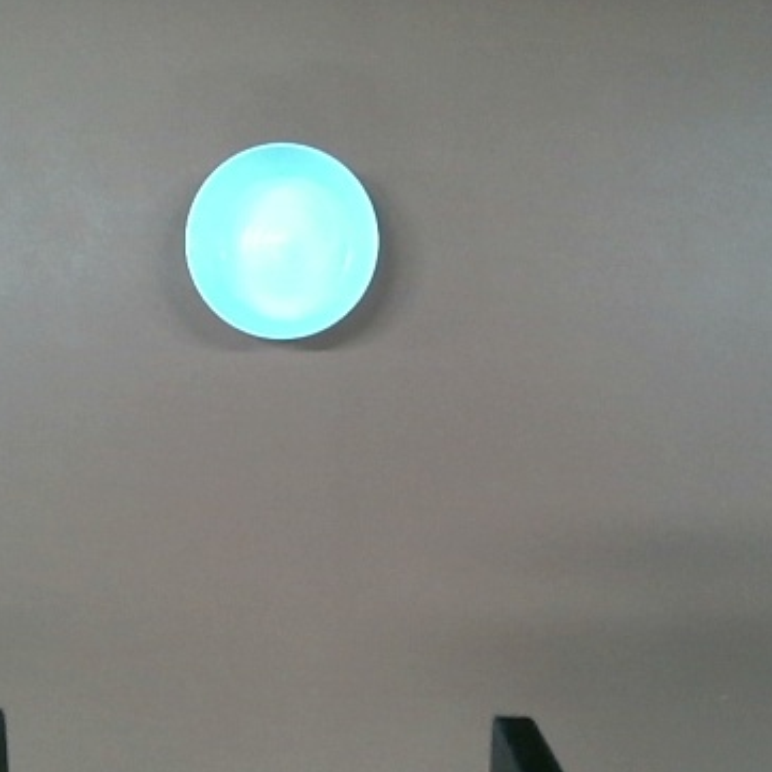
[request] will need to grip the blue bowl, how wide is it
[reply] 4.7 in
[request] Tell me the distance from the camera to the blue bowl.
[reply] 21.5 in
